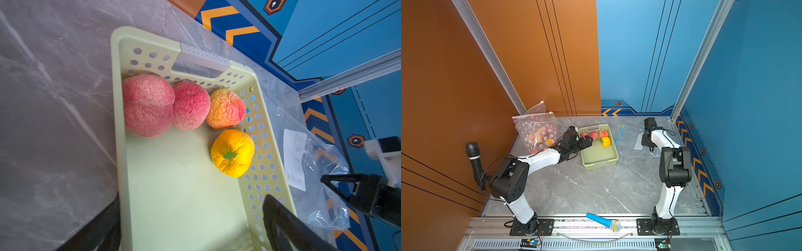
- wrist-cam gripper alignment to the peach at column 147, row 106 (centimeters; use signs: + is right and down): -5.0, -3.7
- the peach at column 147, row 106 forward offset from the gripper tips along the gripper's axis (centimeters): 7.4
